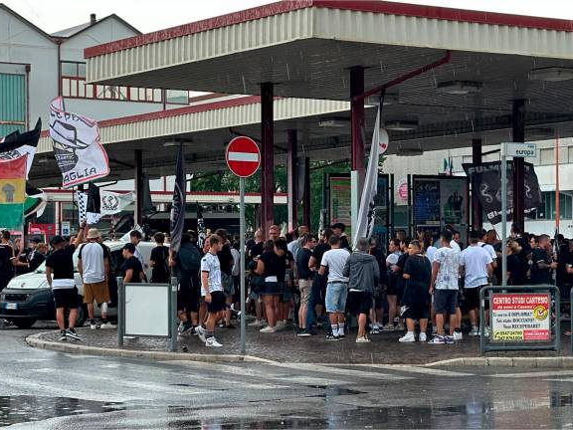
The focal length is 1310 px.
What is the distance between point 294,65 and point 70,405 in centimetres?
1044

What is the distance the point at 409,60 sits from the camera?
21360 mm

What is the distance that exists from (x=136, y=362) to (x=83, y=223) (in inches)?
582

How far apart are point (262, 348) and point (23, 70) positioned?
58.2 meters

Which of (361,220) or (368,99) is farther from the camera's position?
(368,99)

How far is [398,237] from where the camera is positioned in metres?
22.9

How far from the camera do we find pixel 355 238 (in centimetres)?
2137

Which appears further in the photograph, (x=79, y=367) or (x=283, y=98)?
(x=283, y=98)

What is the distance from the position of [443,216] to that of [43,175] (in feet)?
80.7

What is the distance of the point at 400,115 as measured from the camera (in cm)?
3215

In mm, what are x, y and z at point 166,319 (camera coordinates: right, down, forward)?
(-1732, 1502, 18953)

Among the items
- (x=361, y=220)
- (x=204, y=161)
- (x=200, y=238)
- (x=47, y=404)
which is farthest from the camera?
(x=204, y=161)

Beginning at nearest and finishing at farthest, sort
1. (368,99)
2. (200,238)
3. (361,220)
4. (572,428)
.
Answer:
(572,428)
(361,220)
(368,99)
(200,238)

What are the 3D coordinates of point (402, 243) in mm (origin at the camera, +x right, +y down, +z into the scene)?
(2017, 493, 22751)

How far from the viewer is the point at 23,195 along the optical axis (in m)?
28.6

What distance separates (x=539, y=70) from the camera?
22.8 metres

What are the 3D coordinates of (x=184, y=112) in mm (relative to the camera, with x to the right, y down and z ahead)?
(-2708, -2709, 34831)

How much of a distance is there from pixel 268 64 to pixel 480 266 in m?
4.89

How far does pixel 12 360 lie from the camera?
1802 cm

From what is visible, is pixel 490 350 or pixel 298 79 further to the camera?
pixel 298 79

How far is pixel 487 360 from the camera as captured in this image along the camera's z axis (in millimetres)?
17302

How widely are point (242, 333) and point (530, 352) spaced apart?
3999 mm

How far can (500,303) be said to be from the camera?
17626 millimetres
